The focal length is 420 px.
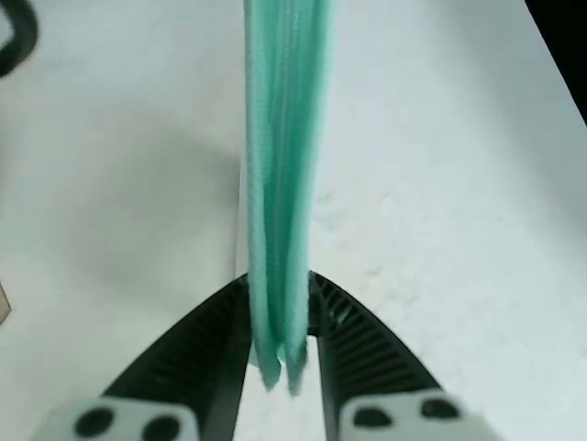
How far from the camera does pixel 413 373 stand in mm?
89

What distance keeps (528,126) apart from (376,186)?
150 millimetres

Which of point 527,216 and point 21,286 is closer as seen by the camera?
point 21,286

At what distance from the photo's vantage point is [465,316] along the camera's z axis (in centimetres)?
33.0

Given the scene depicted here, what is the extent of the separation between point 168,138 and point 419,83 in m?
0.20

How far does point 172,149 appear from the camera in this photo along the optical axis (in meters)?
0.28

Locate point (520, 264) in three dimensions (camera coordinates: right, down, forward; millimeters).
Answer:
(192, 40, 345)

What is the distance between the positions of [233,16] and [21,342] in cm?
25.1

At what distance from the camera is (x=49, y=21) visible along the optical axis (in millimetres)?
263

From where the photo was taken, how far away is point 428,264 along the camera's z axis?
1.066 ft

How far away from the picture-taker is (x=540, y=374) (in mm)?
344

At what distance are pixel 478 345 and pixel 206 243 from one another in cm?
22.8

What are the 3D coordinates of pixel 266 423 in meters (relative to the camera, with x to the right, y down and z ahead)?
(-0.015, 0.143, 0.288)

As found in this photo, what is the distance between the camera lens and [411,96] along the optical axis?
32.8cm

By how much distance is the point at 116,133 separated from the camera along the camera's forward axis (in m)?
0.27

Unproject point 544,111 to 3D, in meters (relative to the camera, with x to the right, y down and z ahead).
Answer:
(0.219, -0.088, 0.357)

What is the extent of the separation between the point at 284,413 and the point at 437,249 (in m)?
0.17

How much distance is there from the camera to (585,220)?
1.187 ft

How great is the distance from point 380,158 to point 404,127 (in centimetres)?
3.3

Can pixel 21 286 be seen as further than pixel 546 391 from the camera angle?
No
